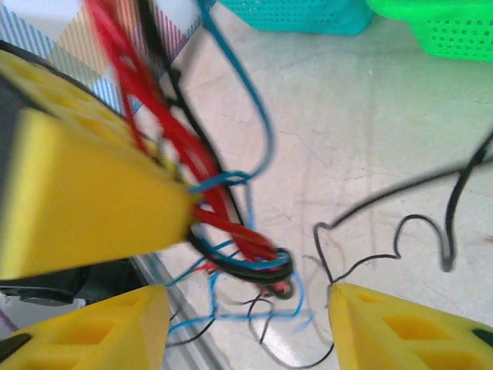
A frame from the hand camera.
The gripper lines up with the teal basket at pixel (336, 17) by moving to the right.
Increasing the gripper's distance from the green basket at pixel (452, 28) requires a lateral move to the left.
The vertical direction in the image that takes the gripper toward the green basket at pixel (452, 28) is up.
